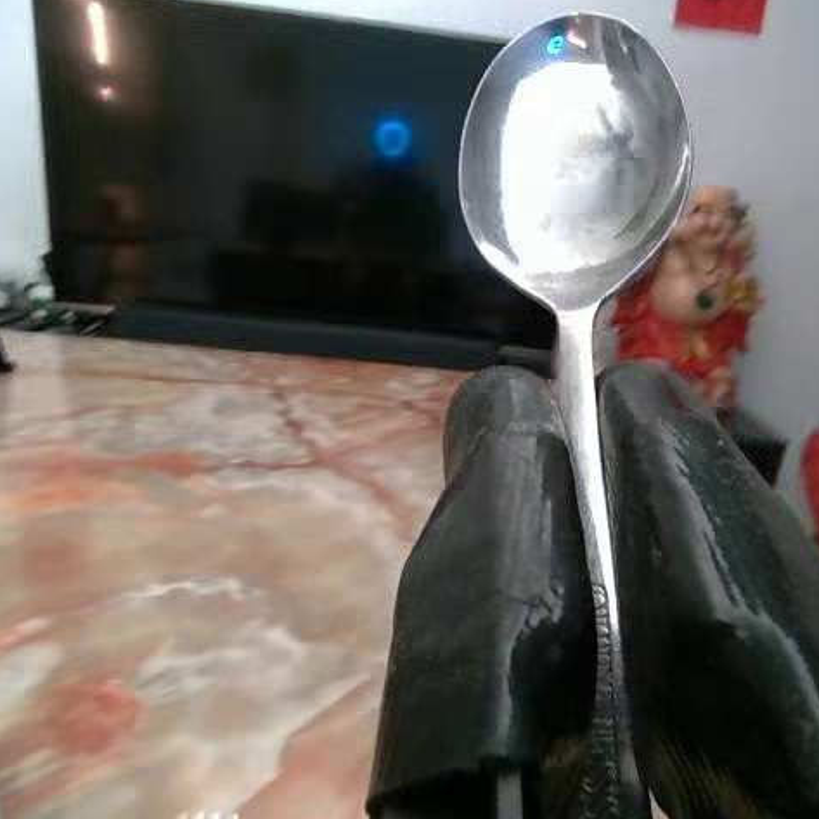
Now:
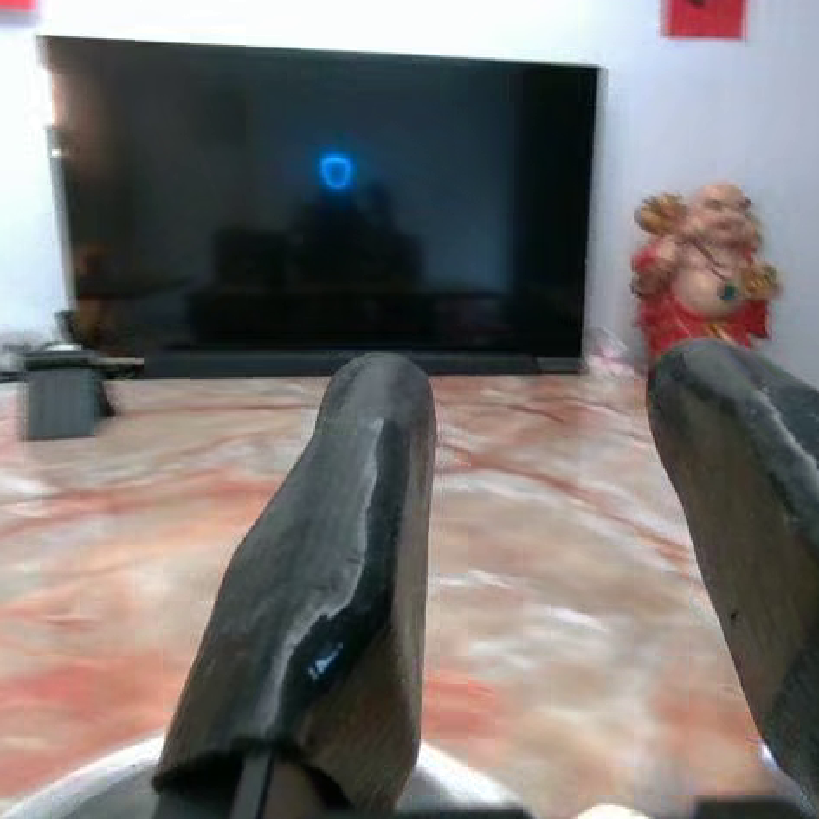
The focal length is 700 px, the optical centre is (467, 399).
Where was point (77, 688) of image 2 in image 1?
out of view
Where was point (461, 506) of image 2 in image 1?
[266, 506]
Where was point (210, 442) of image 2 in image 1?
[82, 410]
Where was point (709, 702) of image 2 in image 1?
[346, 750]
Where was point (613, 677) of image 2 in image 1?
[271, 711]
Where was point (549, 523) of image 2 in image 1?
[343, 535]
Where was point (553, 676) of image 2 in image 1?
[213, 701]
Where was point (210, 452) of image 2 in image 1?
[72, 422]
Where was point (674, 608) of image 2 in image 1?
hidden
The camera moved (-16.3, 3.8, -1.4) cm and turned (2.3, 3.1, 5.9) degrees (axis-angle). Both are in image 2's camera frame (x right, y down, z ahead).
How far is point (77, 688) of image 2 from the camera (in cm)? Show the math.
Same point in image 1: out of view, so can't triangulate
Depth by eye ~ 31.4 cm
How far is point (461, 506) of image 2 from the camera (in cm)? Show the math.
Same point in image 1: (266, 506)
Lens distortion: small
Corrected for the turn = (266, 506) rotated by (-2.3, -3.1, -5.9) degrees = (237, 560)
Disparity in x = 237 - 461 = -224 px
Pixels from centre = 237 - 467 = -230 px
Depth = (focal length * move right - pixels from centre * move ahead) / disparity = (700 * (-16.3) - (-230) * (-1.4)) / (-224) = (-11410 - 322) / (-224) = -11732 / (-224) = 52.4 cm
